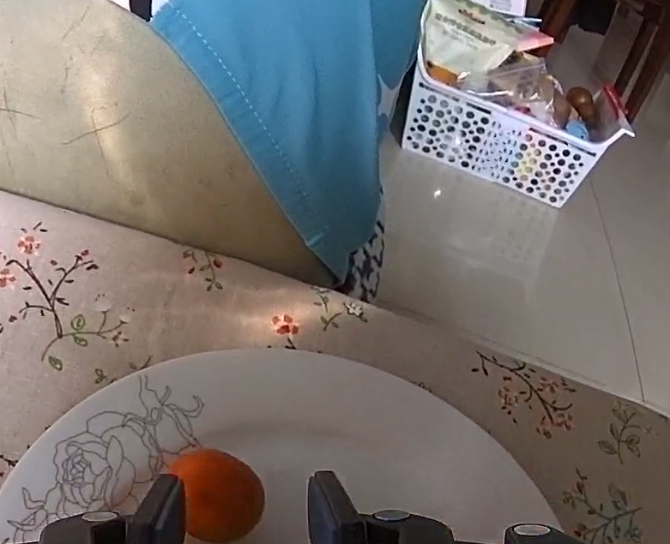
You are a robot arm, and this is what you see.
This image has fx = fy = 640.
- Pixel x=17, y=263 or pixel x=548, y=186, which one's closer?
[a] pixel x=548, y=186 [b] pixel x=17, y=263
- b
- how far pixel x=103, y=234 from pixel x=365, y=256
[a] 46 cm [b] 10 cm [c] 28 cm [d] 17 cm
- d
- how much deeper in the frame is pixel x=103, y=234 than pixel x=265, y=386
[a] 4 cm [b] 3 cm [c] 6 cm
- a
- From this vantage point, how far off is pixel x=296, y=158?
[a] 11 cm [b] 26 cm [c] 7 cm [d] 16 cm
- b
